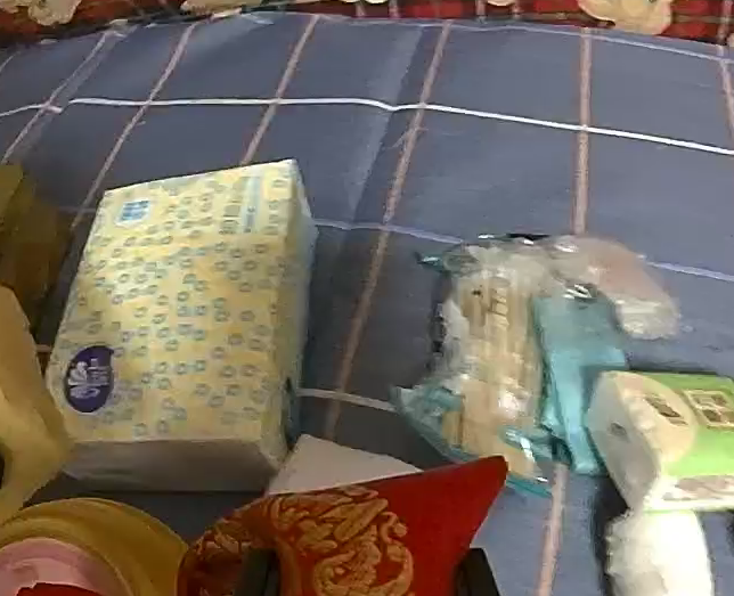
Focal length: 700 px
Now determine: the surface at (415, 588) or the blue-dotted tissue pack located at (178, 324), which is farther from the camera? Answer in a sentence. The blue-dotted tissue pack located at (178, 324), it's more distant.
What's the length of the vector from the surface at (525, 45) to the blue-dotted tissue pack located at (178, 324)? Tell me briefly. Around 29.5 centimeters.
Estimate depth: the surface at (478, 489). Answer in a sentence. Its depth is about 11.7 centimeters.
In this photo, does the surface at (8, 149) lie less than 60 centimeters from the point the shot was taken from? Yes
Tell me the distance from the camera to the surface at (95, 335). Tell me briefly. Maybe 25.4 centimeters.
